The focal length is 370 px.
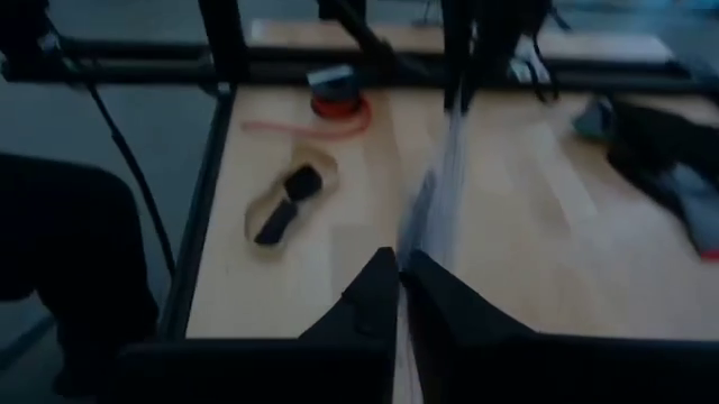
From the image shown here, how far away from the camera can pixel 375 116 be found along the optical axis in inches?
18.82

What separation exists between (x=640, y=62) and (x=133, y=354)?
773 mm

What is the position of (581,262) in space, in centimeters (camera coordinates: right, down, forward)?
(21.9, 5.8, 36.4)

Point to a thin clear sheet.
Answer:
(443,168)

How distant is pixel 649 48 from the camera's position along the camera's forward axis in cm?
63.6

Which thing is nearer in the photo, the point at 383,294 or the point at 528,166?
the point at 383,294

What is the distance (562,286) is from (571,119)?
24.9 centimetres

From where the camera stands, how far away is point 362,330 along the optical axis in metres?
0.061

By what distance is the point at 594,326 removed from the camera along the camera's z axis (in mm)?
323

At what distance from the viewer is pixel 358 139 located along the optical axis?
1.471 ft

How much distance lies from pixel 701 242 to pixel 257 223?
1.504 ft

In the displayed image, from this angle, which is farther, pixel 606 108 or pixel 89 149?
pixel 89 149

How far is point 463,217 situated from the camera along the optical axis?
38.8 centimetres

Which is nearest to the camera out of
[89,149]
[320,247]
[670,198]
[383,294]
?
[383,294]

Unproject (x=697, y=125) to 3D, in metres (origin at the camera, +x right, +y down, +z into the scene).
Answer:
(0.429, -0.102, 0.464)

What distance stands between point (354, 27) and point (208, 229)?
296 millimetres

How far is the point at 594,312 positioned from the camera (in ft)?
1.086

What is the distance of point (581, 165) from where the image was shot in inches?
17.84
